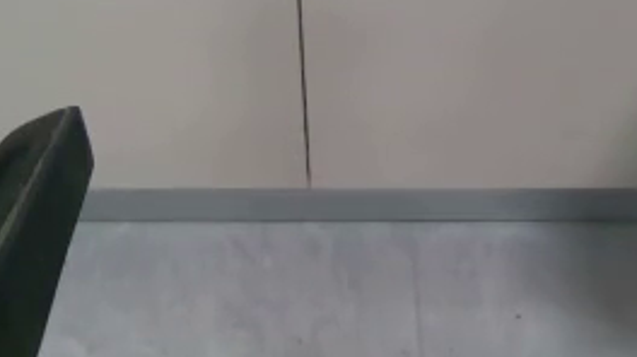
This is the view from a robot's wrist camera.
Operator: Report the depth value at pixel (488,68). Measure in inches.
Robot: 30.6 inches
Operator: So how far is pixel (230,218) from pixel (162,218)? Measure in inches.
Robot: 3.4 inches
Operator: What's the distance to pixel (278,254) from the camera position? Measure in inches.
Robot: 38.2 inches
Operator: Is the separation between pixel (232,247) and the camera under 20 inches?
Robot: Nope
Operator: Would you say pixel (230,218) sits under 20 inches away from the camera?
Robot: Nope
